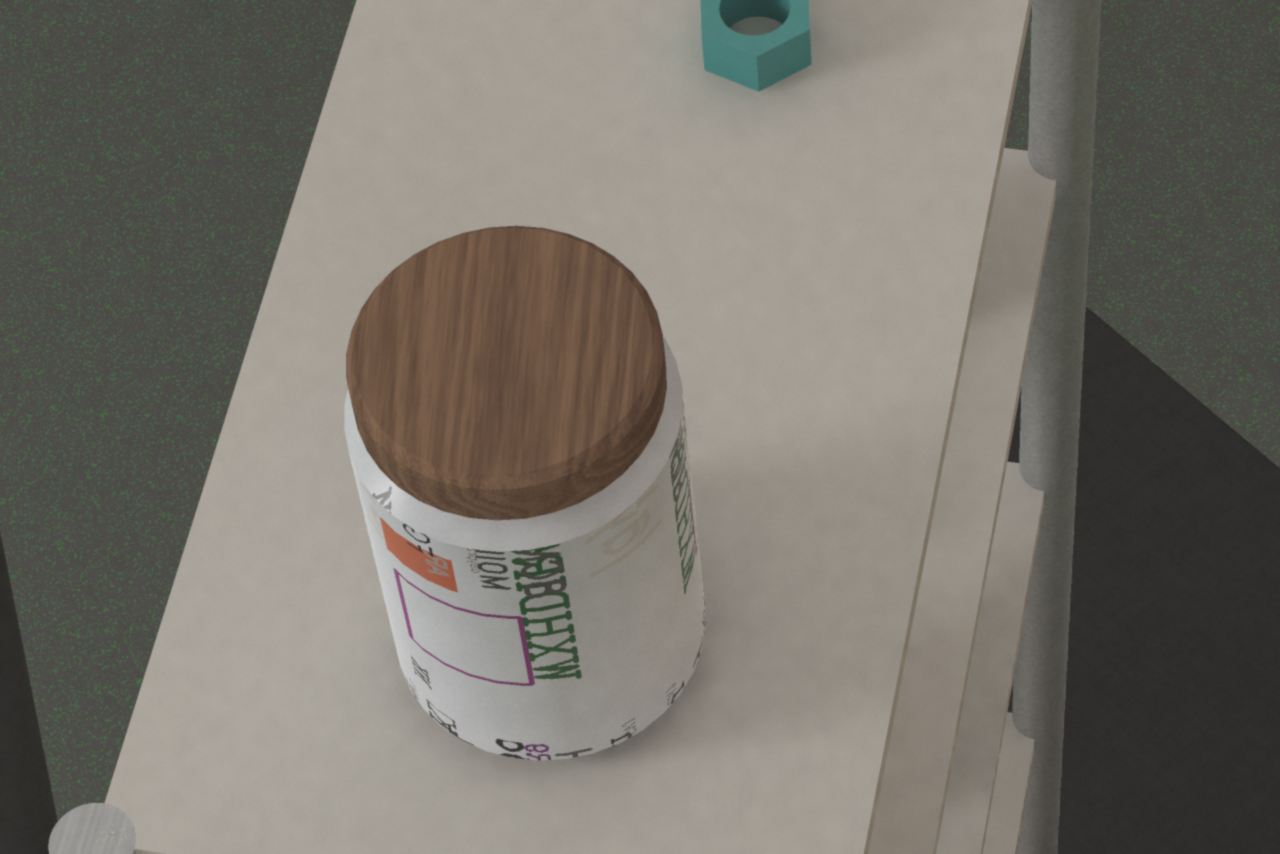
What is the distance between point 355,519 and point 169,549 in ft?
5.90

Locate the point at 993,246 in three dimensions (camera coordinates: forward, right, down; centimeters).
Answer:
(108.5, 10.0, -5.1)

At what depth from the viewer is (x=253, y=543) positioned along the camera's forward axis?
33.45 inches

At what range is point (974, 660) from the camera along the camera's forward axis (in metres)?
1.20

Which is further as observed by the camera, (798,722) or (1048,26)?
(1048,26)

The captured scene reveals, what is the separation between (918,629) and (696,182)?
0.577 ft

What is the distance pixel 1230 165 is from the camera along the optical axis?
9.018 ft

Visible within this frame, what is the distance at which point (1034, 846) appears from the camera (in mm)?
1445

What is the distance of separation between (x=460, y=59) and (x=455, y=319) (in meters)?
0.19

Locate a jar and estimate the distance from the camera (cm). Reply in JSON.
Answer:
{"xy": [527, 490], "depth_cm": 72.5}

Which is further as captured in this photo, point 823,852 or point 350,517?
point 350,517

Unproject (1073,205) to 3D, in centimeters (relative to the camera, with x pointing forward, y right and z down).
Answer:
(110.7, 12.5, -6.4)

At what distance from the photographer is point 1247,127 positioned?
276.6 cm

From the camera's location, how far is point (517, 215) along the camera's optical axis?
894mm

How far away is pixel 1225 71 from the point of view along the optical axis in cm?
279.6

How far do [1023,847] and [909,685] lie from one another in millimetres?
454

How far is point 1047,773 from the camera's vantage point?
1.40 metres

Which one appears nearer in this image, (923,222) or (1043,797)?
(923,222)
